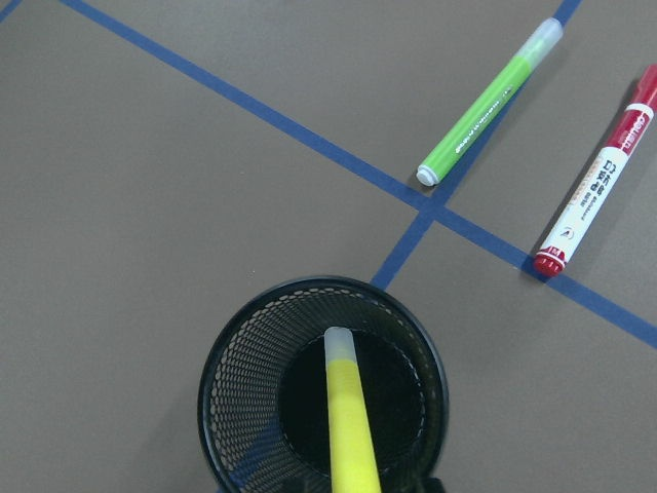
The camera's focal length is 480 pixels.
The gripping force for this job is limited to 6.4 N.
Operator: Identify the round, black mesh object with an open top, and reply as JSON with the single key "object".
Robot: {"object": "pen holder"}
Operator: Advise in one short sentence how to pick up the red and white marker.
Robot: Grip it across the middle of its barrel so that it stays balanced when lifted.
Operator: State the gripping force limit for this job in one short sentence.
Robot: The gripping force limit is 6.4 N.
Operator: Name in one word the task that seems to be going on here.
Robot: Tidying
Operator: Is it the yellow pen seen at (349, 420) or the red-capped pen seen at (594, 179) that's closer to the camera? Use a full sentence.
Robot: Comparing the yellow pen seen at (349, 420) and the red-capped pen seen at (594, 179), the smaller distance from the camera belongs to the yellow pen.
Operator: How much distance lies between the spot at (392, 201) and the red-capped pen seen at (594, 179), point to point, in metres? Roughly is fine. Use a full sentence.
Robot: The red-capped pen seen at (594, 179) lies at a distance from the spot at (392, 201) of about 0.11m.
